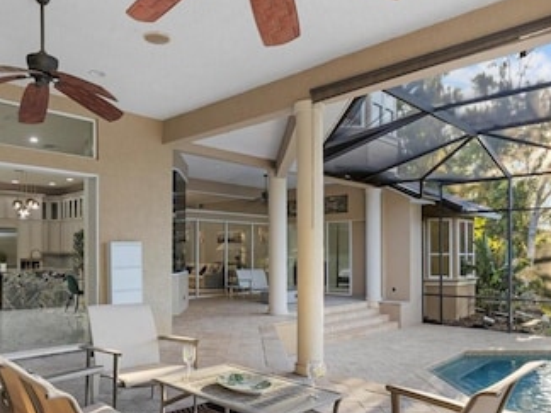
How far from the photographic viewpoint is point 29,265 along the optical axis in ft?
38.2

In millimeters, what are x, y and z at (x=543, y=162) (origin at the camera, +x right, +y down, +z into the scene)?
(4415, -688, 7898)

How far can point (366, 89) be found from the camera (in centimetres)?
436

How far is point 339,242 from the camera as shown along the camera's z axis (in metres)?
11.6

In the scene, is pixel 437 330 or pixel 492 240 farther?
pixel 492 240

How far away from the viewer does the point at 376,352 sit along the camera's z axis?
250 inches

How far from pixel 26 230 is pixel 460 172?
10.8 meters

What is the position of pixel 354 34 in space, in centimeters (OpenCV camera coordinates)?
(67, -147, 411)

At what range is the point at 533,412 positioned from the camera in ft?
15.1

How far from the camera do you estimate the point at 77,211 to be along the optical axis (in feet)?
37.4

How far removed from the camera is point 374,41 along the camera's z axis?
4.24m

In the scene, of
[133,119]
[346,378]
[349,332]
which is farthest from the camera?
[349,332]

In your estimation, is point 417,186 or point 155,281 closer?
point 155,281

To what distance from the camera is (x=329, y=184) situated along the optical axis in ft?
38.0

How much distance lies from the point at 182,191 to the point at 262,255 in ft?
16.4

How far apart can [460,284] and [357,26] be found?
7453 mm

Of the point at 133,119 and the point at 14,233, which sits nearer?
the point at 133,119

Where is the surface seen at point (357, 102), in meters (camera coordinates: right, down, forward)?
(1.04, -1.31, 6.01)

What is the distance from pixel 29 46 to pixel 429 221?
8423 millimetres

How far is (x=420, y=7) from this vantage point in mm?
3662

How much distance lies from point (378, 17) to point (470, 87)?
199 cm

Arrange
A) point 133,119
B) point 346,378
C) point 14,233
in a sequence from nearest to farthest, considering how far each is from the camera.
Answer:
point 346,378, point 133,119, point 14,233

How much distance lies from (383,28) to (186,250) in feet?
29.6
